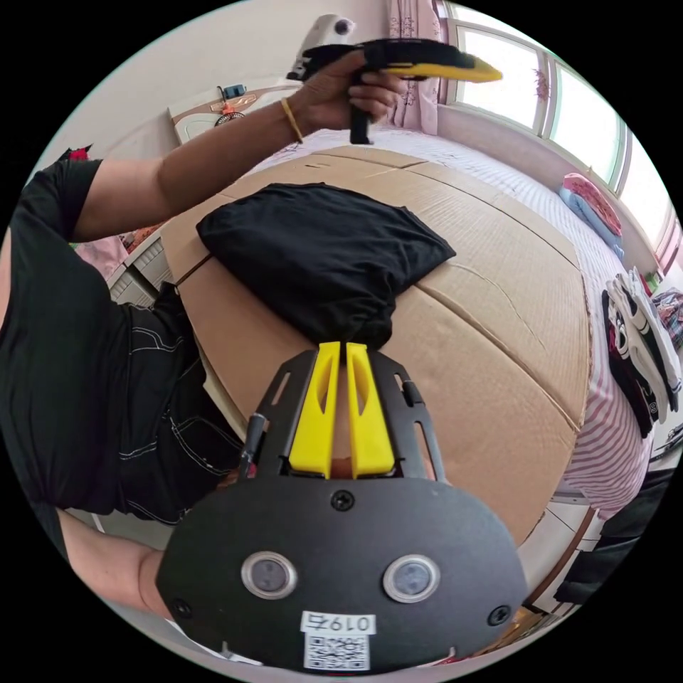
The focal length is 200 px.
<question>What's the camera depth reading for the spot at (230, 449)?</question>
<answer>roughly 345mm</answer>
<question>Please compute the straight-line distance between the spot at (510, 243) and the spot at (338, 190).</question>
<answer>roughly 569mm</answer>
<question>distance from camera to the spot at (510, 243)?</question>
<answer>roughly 435mm</answer>
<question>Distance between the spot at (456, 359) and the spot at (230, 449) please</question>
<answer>roughly 460mm</answer>
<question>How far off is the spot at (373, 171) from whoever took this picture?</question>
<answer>roughly 693mm</answer>
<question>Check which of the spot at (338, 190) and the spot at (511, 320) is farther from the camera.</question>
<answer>the spot at (338, 190)</answer>
